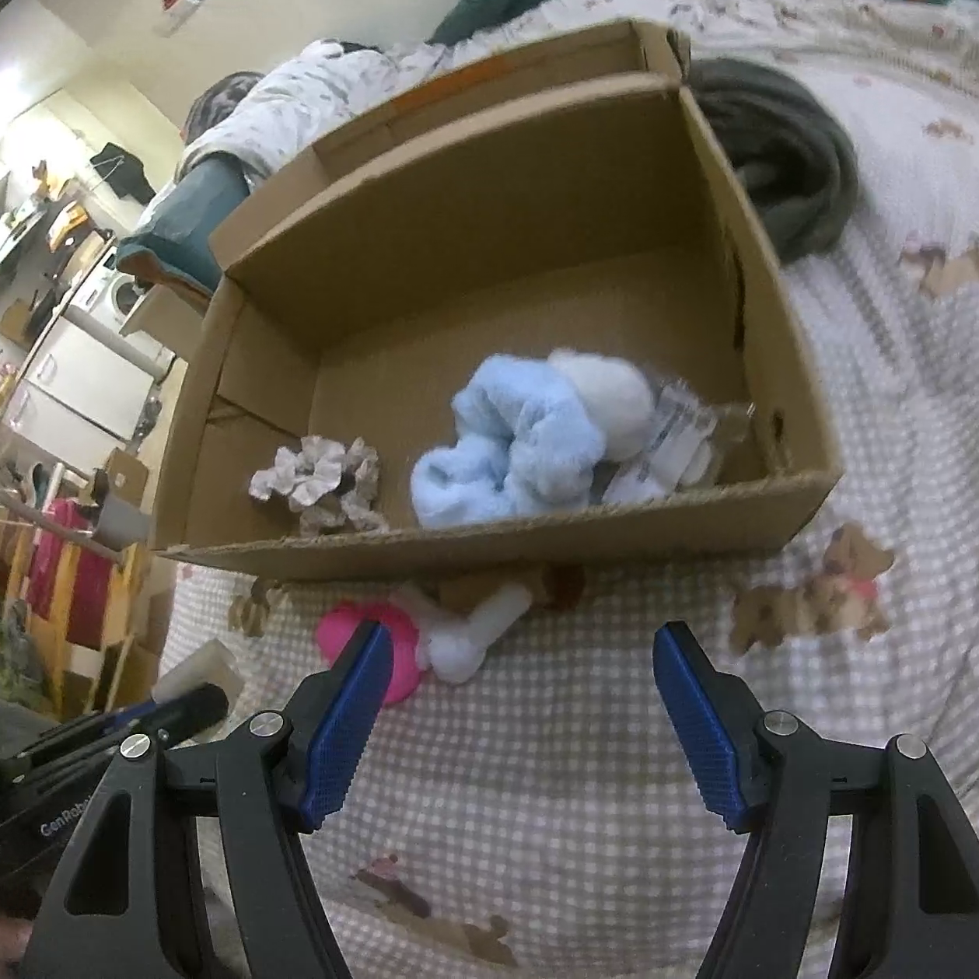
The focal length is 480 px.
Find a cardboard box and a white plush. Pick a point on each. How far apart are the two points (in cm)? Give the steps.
Cardboard box: at (536, 204), depth ~ 21.2 cm
White plush: at (617, 397), depth ~ 17.9 cm
Offset across the image ~ 11.8 cm
Depth offset = 21.2 - 17.9 = 3.3 cm
Distance = sqrt(offset across the image**2 + depth offset**2) = sqrt(11.8**2 + 3.3**2) = 12.3 cm
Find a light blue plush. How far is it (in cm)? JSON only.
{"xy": [527, 450], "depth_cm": 18.3}
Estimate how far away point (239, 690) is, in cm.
18.5
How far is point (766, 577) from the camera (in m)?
0.17
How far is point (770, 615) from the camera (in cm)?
15.9
